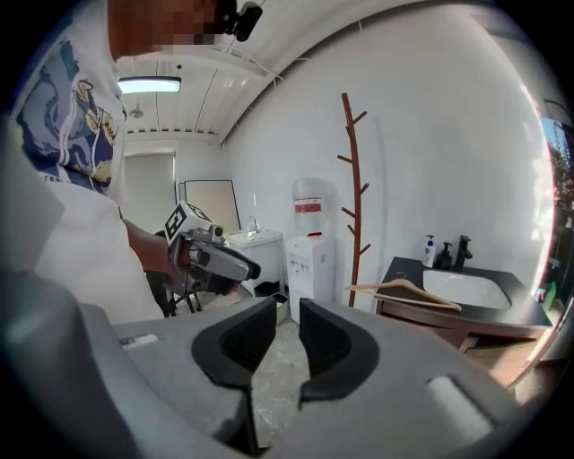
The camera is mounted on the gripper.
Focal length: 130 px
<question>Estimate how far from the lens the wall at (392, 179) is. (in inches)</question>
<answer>About 27 inches.</answer>
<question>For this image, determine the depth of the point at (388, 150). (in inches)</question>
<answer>About 26 inches.</answer>
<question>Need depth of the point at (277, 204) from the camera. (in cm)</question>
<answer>About 160 centimeters.</answer>
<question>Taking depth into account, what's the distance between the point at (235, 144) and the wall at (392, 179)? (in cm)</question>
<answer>About 273 centimeters.</answer>
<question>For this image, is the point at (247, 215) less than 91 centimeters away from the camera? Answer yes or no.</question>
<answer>No.</answer>
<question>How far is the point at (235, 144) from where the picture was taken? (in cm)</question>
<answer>About 232 centimeters.</answer>
